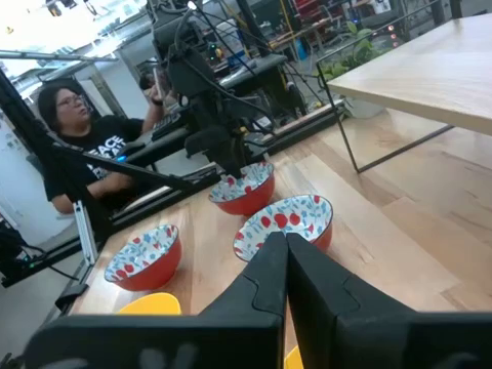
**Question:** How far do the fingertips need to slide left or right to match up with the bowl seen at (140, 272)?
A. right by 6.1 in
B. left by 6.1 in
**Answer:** B.

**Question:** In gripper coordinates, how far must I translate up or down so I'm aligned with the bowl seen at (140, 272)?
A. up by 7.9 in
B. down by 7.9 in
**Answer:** B.

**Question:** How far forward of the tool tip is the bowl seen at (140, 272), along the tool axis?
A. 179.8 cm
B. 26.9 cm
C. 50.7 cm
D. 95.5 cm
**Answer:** B.

